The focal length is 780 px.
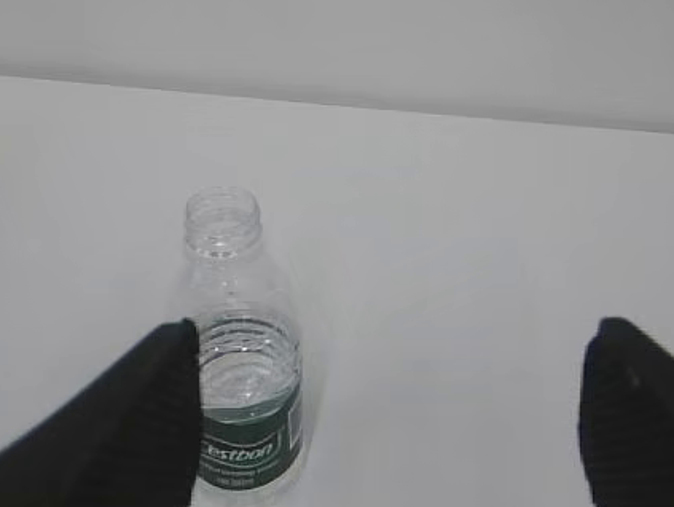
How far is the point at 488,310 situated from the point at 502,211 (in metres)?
0.10

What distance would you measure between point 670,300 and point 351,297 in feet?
0.68

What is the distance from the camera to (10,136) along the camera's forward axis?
2.037 ft

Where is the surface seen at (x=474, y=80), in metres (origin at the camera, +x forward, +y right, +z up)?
(0.654, 0.117, 0.148)

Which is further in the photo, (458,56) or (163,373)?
(458,56)

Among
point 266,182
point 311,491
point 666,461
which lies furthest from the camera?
point 266,182

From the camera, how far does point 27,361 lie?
0.47 m

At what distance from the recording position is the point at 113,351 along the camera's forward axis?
1.549ft

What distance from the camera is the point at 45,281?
0.51 meters

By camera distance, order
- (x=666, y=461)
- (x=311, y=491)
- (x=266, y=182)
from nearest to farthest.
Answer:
(x=666, y=461)
(x=311, y=491)
(x=266, y=182)

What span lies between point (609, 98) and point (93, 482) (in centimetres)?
64.0

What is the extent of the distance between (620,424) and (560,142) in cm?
55.4

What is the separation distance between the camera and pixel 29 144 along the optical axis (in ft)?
2.01

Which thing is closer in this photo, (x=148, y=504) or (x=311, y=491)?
(x=148, y=504)

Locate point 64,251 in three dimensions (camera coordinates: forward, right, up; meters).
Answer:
(0.531, -0.178, 0.003)

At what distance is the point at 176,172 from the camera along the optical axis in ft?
1.94

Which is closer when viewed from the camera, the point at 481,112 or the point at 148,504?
the point at 148,504

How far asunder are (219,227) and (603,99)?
1.493ft

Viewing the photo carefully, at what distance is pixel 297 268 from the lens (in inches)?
20.53

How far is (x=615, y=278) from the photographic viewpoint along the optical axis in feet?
1.69

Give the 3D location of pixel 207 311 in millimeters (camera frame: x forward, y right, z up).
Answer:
(328, -52, -23)

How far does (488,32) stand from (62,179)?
0.35 metres

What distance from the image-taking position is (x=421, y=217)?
1.831 feet
